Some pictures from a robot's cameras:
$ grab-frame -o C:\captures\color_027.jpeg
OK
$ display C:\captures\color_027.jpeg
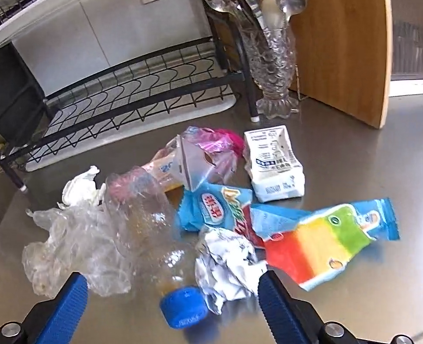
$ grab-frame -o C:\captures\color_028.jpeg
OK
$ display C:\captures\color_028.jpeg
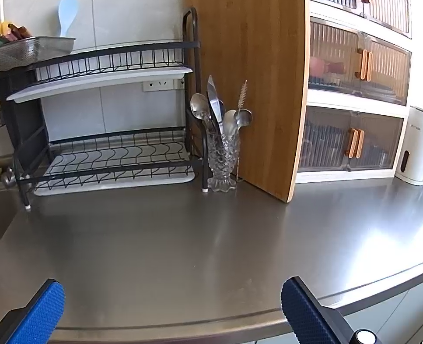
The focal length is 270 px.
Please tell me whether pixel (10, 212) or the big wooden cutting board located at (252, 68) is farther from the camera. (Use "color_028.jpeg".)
pixel (10, 212)

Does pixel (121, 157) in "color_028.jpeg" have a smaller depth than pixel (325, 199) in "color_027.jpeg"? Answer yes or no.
no

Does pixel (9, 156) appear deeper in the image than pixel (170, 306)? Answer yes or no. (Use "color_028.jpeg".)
yes

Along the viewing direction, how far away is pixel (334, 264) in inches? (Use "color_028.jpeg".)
15.0 inches

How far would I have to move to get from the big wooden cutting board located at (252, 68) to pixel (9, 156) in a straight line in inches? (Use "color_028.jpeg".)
28.4 inches

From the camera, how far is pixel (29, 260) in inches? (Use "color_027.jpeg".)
9.0 inches

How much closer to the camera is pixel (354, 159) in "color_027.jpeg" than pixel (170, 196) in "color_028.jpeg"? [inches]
10.6 inches

